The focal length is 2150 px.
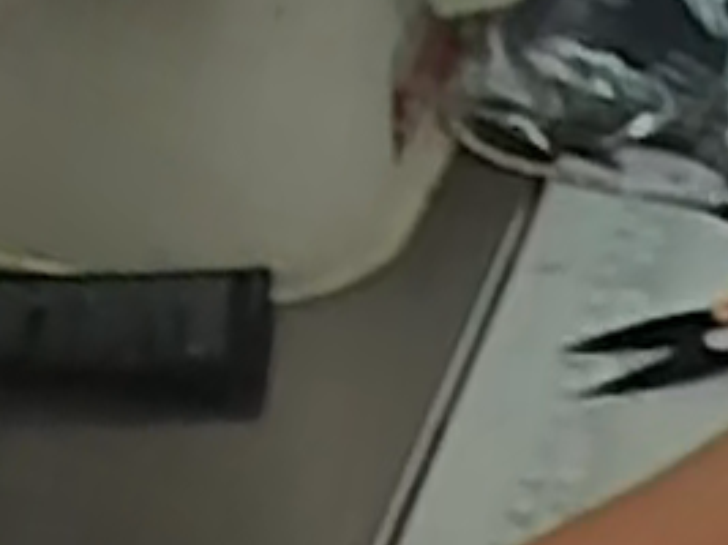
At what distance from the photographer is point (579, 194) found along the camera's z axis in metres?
0.53

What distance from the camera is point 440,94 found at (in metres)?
0.54

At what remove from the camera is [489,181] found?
0.55 m

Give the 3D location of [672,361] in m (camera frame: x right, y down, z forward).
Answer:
(0.070, 0.020, 0.490)

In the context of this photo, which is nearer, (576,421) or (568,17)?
(576,421)

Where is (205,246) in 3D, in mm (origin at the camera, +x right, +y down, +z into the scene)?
(-38, -6, 524)

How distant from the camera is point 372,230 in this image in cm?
52.9

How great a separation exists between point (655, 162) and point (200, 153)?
0.11m

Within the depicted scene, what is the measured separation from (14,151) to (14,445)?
0.07 metres

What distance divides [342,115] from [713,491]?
0.14 metres

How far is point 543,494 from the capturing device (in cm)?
45.9

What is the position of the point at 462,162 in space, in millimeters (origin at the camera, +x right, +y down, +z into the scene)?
(25, -28, 551)

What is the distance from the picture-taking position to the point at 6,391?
0.49m

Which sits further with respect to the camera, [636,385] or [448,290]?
[448,290]

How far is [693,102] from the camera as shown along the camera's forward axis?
0.54 m

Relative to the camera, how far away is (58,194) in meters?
0.51

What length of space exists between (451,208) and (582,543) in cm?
16.8

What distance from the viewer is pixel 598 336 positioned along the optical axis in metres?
0.50

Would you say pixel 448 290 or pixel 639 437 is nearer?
pixel 639 437

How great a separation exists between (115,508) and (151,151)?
0.274 ft

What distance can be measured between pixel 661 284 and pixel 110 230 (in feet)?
0.44
